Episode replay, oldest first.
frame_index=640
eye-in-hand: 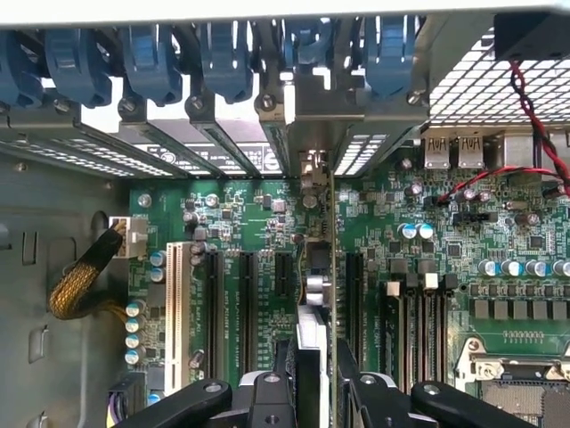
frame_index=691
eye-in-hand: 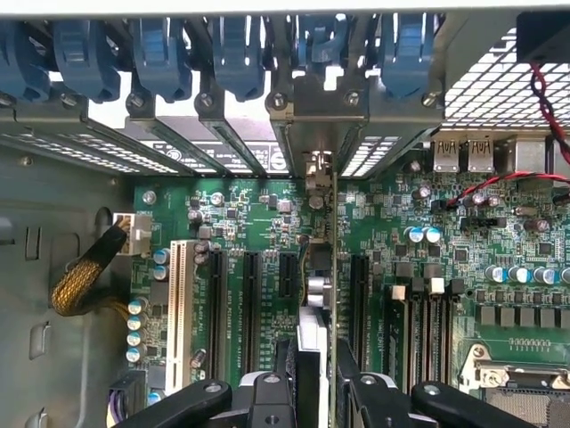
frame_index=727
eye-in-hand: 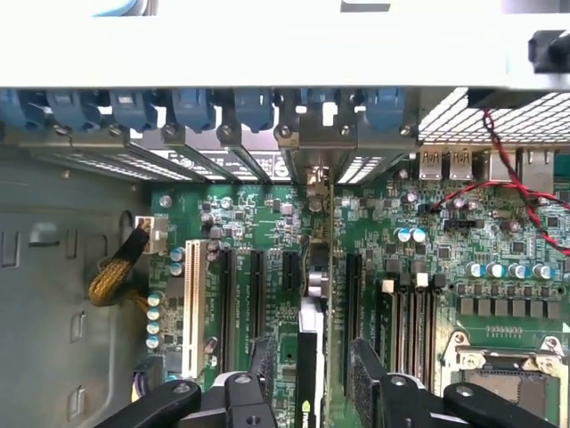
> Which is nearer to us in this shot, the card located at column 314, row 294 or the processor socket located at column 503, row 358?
the card
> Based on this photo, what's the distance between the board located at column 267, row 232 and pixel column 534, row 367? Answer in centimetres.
18.9 cm
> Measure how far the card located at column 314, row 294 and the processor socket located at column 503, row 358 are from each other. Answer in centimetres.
14.2 cm
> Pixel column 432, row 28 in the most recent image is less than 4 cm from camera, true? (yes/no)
no
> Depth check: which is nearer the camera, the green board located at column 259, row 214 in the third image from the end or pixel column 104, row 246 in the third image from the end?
pixel column 104, row 246 in the third image from the end
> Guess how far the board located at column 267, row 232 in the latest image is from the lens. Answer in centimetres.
23.3 cm
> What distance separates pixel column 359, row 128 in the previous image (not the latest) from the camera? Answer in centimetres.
10.3 cm
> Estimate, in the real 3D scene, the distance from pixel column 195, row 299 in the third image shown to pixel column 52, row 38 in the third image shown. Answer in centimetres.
16.7 cm
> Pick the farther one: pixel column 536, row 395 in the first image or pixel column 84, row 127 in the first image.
pixel column 536, row 395 in the first image
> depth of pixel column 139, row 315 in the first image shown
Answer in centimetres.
20.8 cm
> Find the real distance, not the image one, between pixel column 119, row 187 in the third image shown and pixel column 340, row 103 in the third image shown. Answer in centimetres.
15.1 cm
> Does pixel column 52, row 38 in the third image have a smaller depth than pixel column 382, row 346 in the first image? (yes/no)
yes
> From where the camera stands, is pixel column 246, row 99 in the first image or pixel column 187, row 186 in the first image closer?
pixel column 246, row 99 in the first image
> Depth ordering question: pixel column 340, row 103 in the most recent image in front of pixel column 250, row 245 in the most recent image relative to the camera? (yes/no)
yes
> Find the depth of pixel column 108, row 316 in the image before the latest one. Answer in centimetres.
20.1 cm
